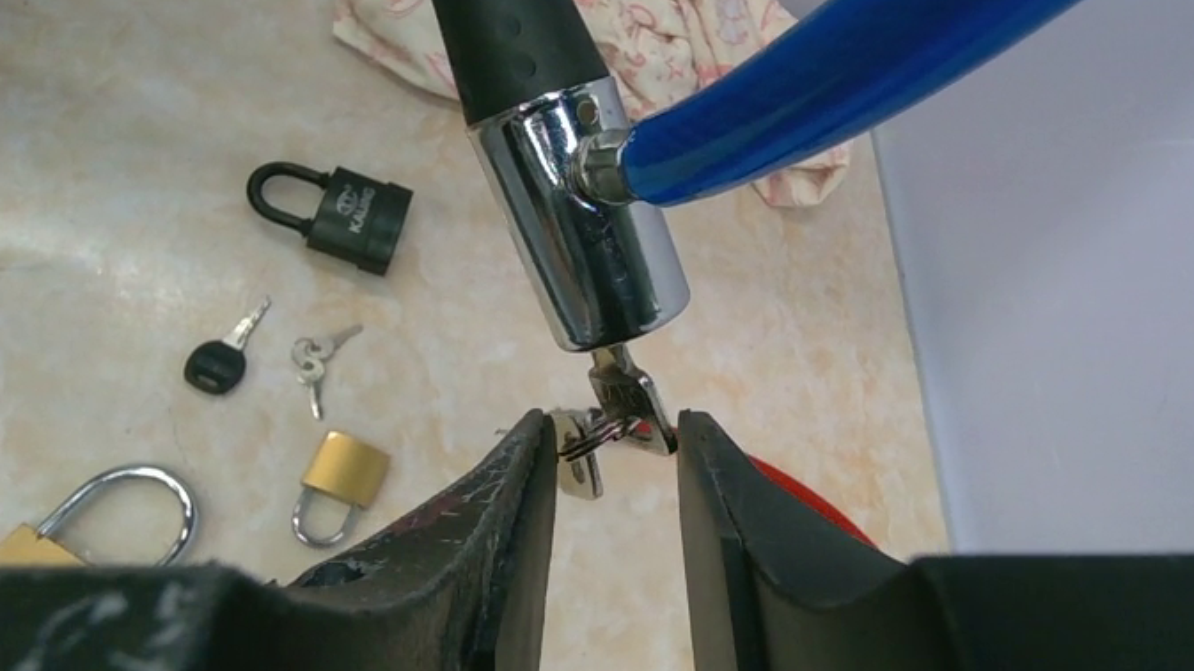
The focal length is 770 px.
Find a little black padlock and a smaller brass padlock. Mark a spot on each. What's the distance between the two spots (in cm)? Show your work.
Little black padlock: at (352, 229), depth ≈ 44.3 cm
Smaller brass padlock: at (346, 473), depth ≈ 40.5 cm
Difference across the image ≈ 13.4 cm
Depth difference = 44.3 − 40.5 = 3.8 cm
Total distance = √(difference across the image² + depth difference²) = √(13.4² + 3.8²) = 13.9 cm
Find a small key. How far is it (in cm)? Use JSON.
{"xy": [217, 361], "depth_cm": 39.9}
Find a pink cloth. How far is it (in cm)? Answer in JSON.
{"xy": [682, 16], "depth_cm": 60.2}
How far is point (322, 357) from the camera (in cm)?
43.1
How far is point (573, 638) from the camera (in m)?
0.45
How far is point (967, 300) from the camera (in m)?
0.70
